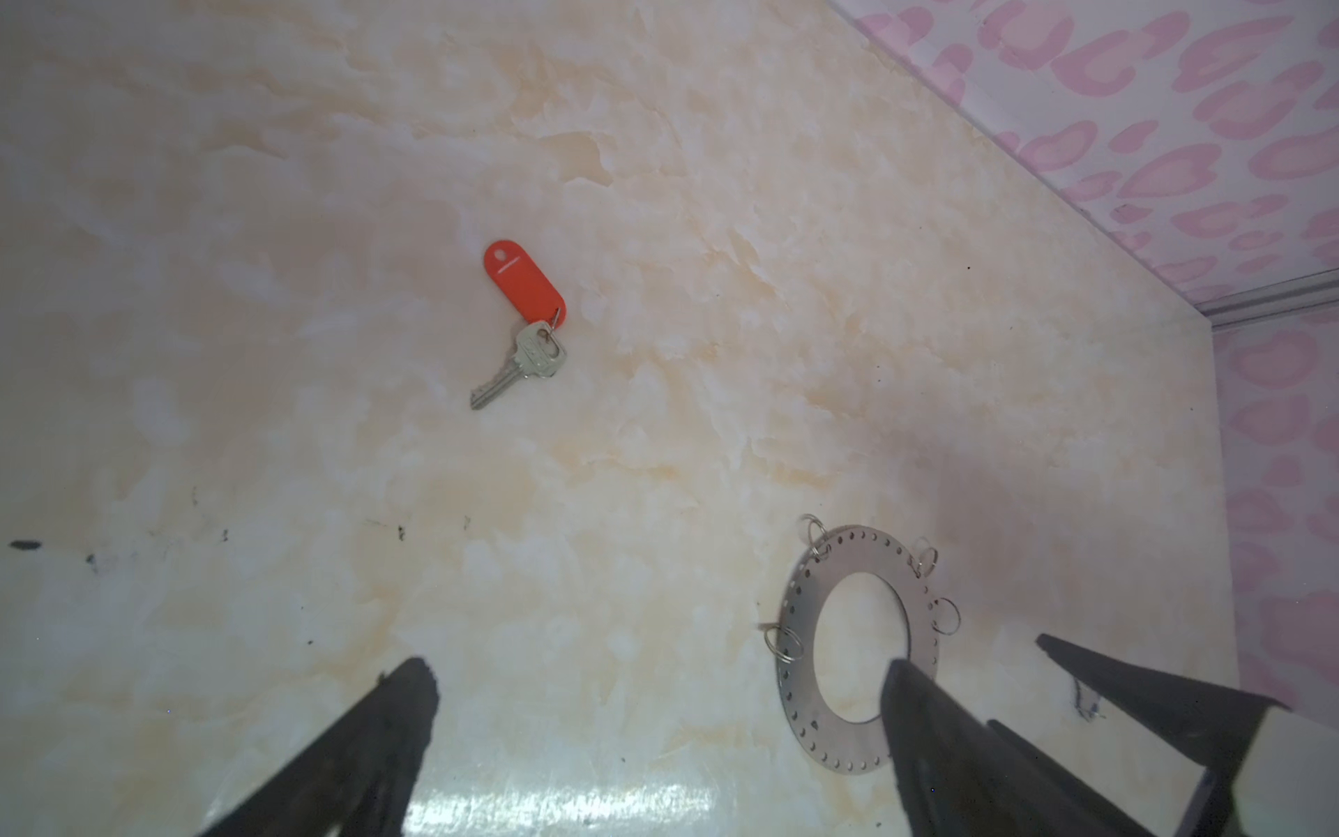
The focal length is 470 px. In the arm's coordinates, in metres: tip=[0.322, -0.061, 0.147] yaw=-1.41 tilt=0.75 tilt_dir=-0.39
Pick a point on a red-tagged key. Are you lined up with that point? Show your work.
Red-tagged key: pixel (509, 263)
Going straight down, the gripper lands at: (512, 580)
Error right in the picture ~ -0.007 m
Error up in the picture ~ 0.143 m
Picture right, in the arm's axes = (cos(yaw), sin(yaw)) = (cos(-1.41), sin(-1.41)) = (0.160, -0.987)
Picture up, in the arm's axes = (-sin(yaw), cos(yaw)) = (0.987, 0.160)
Move = error right * picture right + error up * picture up = -0.007 * (0.160, -0.987) + 0.143 * (0.987, 0.160) = (0.140, 0.030) m
Goal = tip + move = (0.322, -0.061) + (0.140, 0.030) = (0.462, -0.031) m
Distance to move = sqrt(0.140**2 + 0.030**2) = 0.143 m
Lined up (within 0.02 m)? 0.143 >= 0.02, so no
